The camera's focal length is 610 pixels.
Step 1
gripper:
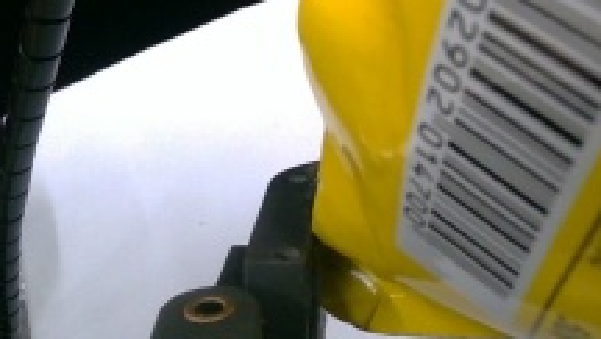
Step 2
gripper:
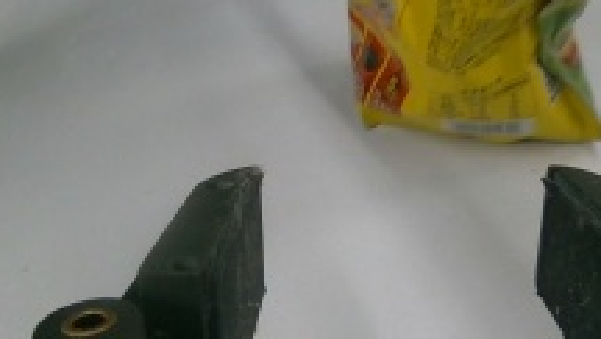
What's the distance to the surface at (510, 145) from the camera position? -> 9.2 inches
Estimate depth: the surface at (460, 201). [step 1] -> 2.4 inches
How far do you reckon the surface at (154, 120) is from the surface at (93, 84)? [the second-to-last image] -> 3.0 inches
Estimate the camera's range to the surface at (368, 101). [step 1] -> 2.6 inches
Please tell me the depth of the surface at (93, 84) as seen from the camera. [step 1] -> 16.8 inches
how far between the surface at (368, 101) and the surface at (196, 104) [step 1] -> 12.6 inches
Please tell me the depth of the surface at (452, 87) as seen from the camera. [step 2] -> 7.6 inches
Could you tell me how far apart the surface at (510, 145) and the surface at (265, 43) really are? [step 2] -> 5.2 inches
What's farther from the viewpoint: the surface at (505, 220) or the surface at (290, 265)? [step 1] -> the surface at (290, 265)
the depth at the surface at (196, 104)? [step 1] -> 14.9 inches
